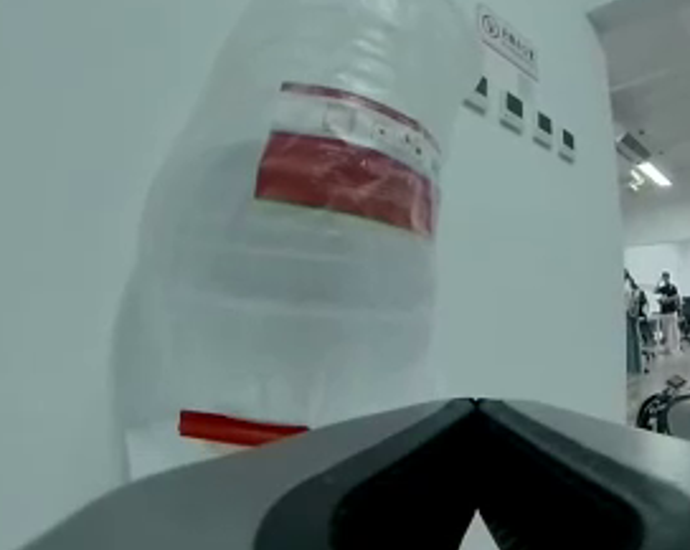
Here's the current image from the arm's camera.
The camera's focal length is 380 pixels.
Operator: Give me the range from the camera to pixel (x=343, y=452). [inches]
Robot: 3.1 inches.
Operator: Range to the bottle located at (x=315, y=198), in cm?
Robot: 29.1 centimeters.
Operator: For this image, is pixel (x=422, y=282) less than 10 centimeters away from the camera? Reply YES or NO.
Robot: NO.
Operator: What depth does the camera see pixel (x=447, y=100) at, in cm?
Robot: 37.6 centimeters.
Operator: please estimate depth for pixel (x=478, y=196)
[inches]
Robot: 29.2 inches.
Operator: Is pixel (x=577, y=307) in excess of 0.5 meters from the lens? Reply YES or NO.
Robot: YES.
